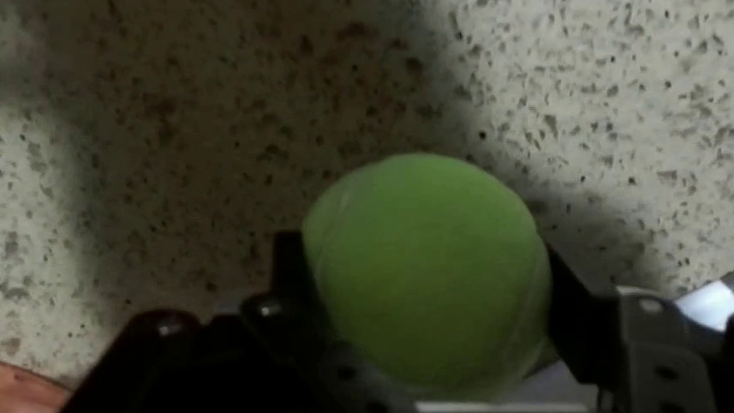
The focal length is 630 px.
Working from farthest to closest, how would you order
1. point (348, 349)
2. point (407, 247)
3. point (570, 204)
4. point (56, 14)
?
point (570, 204), point (56, 14), point (407, 247), point (348, 349)

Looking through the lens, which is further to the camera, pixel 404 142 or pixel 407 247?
pixel 404 142

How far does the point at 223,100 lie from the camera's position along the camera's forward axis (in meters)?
0.208

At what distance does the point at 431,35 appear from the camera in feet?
0.662

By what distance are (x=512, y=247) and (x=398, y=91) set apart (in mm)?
83

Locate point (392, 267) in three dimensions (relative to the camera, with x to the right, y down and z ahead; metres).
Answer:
(0.005, 0.013, 0.139)

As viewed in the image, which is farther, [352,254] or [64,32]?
[64,32]

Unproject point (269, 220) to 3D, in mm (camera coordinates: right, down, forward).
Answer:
(-36, 5, 225)

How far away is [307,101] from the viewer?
209mm

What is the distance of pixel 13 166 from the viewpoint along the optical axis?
0.712ft

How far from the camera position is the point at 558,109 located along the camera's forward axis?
0.211 meters

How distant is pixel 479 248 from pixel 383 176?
28 millimetres

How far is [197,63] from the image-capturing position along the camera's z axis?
20.3 centimetres

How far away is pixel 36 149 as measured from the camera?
215 millimetres

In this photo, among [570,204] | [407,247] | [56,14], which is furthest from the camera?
[570,204]

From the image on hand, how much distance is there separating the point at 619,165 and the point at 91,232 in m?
0.188

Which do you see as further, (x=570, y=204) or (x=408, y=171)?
(x=570, y=204)

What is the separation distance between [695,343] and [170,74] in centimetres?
16.5

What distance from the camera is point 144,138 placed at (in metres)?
0.213

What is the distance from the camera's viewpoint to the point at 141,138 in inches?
8.37

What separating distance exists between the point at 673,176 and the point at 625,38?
50mm

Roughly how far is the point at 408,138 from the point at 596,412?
5.01 inches

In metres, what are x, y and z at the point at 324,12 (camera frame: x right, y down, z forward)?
(-0.014, -0.062, 0.198)
